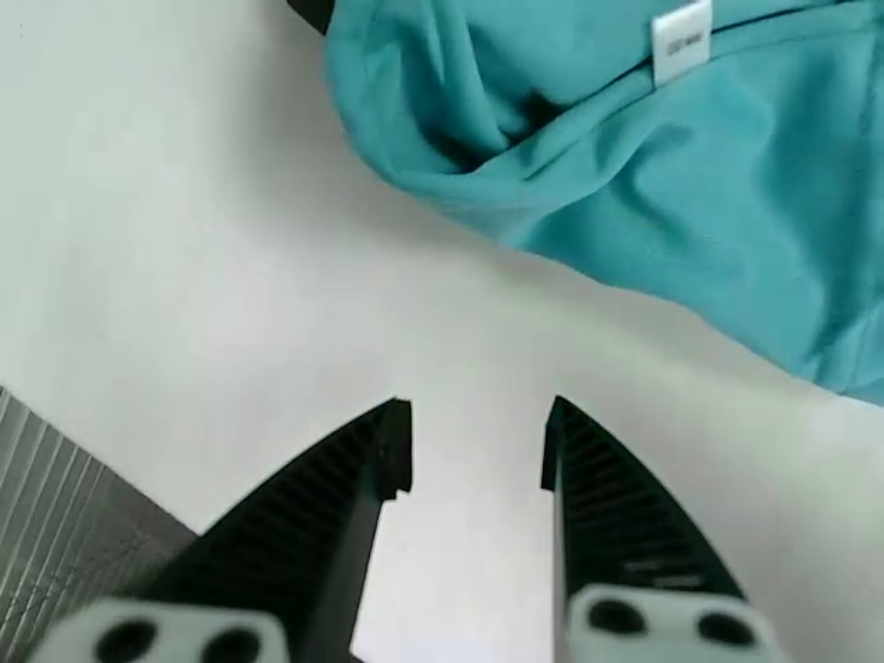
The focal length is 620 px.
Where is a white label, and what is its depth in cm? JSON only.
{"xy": [683, 31], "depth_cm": 13.0}
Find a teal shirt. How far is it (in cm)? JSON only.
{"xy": [720, 192], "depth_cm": 14.2}
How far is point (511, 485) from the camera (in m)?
0.204
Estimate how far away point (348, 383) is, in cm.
21.6
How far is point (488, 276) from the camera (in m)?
0.197
